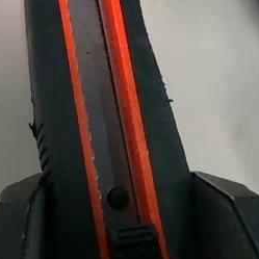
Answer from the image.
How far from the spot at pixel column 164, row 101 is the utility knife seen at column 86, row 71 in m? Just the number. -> 0.022
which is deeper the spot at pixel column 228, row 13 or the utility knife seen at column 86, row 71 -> spot at pixel column 228, row 13
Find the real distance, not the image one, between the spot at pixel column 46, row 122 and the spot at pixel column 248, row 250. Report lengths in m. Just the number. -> 0.055
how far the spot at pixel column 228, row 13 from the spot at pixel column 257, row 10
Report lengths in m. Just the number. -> 0.014
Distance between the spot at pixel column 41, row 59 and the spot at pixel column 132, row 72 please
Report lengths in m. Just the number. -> 0.024
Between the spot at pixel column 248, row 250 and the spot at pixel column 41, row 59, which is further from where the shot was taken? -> spot at pixel column 41, row 59
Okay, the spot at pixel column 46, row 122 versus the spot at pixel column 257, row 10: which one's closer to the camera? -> spot at pixel column 46, row 122
